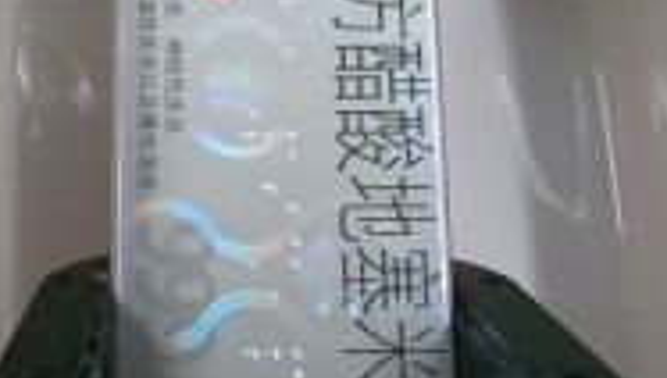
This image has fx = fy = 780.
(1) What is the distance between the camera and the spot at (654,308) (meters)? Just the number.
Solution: 0.199
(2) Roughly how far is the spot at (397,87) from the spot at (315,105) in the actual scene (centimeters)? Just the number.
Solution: 1.0
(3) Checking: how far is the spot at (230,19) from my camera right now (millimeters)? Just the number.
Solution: 99
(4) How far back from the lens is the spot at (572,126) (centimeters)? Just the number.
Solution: 20.9
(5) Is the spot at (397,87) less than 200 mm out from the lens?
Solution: Yep
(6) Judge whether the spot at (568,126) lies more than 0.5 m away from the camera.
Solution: Nope
